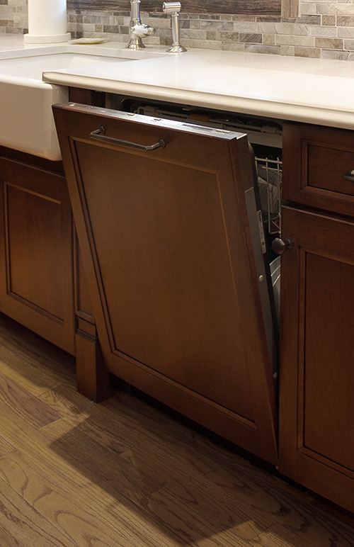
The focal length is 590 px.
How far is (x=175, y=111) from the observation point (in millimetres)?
1344

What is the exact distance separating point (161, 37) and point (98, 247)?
3.09 feet

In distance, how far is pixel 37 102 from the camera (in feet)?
4.48

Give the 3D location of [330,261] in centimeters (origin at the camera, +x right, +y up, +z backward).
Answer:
(26, 2, -101)

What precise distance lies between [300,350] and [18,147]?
0.85 meters

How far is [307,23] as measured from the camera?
156 cm

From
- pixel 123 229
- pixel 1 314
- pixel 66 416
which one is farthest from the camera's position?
pixel 1 314

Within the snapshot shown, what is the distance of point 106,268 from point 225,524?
62cm

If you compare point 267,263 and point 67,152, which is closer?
point 267,263

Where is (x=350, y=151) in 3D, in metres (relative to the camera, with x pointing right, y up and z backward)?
(0.27, 0.19, -0.92)

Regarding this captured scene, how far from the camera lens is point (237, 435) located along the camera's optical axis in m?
1.31

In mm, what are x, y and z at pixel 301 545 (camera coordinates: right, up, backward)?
(250, -547, -1190)

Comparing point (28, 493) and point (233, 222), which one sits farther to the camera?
point (28, 493)

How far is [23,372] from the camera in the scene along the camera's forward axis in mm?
1807

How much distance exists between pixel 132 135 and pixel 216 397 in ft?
1.97

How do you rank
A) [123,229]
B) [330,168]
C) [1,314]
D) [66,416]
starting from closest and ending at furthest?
[330,168]
[123,229]
[66,416]
[1,314]

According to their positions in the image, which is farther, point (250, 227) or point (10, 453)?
point (10, 453)

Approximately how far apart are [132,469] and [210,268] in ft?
1.90

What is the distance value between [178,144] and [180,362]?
0.54 meters

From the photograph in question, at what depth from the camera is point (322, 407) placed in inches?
44.0

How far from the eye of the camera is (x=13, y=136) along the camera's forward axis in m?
1.46

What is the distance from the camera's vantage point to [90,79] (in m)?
1.29

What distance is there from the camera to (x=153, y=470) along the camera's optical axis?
1408 mm
